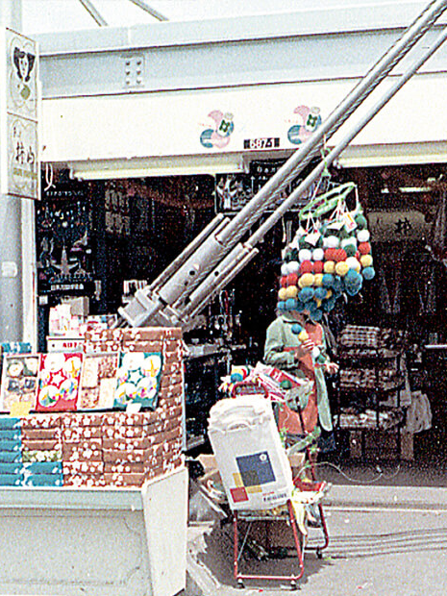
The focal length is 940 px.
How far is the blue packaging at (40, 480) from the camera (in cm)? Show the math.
Opposite edges: (23, 480), (62, 480)
Physical span ≈ 20.9 cm
Span in the image = 62 - 23 = 39 px
Depth = focal length × physical span / span in the image = 940 × 20.9 / 39 = 503.7 cm
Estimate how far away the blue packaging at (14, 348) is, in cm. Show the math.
Opposite edges: (2, 348), (31, 346)
Physical span ≈ 17.0 cm
Span in the image = √((31 - 2)² + (348 - 346)²) = 29 px
Depth = focal length × physical span / span in the image = 940 × 17.0 / 29 = 551.0 cm
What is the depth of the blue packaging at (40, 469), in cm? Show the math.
Opposite edges: (23, 469), (62, 468)
Physical span ≈ 20.6 cm
Span in the image = √((62 - 23)² + (469 - 468)²) = 39 px
Depth = focal length × physical span / span in the image = 940 × 20.6 / 39 = 496.5 cm
